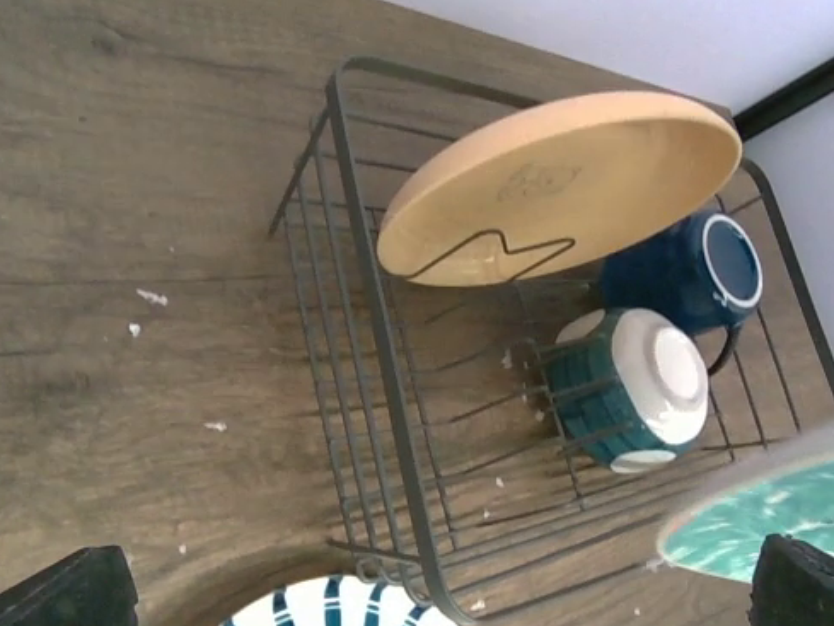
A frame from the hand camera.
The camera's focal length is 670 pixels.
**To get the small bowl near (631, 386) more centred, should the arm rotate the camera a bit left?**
No

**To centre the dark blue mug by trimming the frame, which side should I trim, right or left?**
Left

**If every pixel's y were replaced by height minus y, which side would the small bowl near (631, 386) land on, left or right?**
Right

